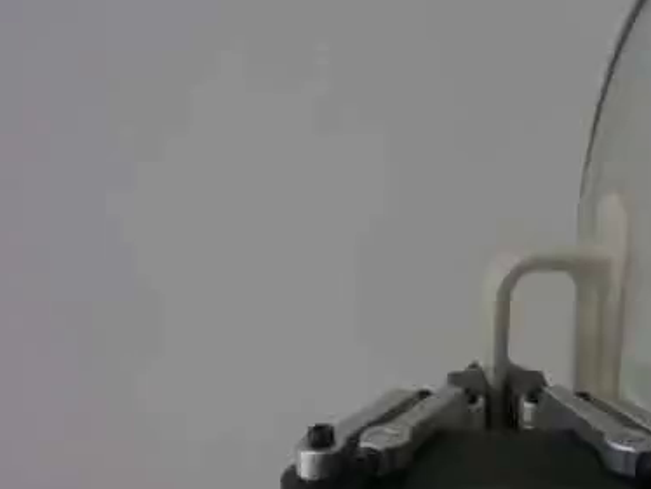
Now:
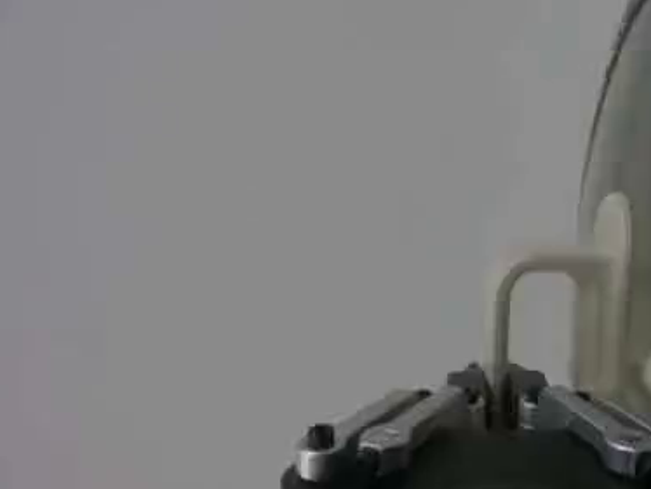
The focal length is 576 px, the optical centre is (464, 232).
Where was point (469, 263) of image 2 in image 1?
[544, 157]
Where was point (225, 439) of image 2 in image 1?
[298, 322]
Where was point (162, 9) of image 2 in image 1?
out of view
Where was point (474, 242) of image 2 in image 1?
[550, 136]
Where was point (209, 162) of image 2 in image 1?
[296, 46]
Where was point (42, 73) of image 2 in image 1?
out of view
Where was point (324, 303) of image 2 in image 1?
[399, 192]
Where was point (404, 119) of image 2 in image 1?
[487, 9]
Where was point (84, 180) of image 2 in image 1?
[177, 59]
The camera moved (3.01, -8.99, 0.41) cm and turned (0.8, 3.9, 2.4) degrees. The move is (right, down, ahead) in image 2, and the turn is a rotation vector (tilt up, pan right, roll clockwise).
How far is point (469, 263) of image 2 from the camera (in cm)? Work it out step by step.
Match in image 1: (544, 157)
Lens distortion: small
Without the rotation = (544, 157) rotated by (-0.8, -3.9, -2.4) degrees = (501, 163)
Disparity in y = 163 - 263 = -100 px
Pixels from centre = 163 - 232 = -69 px
Depth = (focal length * move down - pixels from centre * move ahead) / disparity = (576 * (-8.99) - (-69) * 0.41) / (-100) = (-5178.24 - (-28.29)) / (-100) = -5149.95 / (-100) = 51.5 cm
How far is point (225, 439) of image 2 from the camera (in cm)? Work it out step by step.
Match in image 1: (298, 322)
Lens distortion: small
Without the rotation = (298, 322) rotated by (-0.8, -3.9, -2.4) degrees = (258, 340)
Disparity in y = 340 - 439 = -99 px
Pixels from centre = 340 - 232 = 108 px
Depth = (focal length * move down - pixels from centre * move ahead) / disparity = (576 * (-8.99) - 108 * 0.41) / (-99) = (-5178.24 - 44.28) / (-99) = -5222.52 / (-99) = 52.8 cm
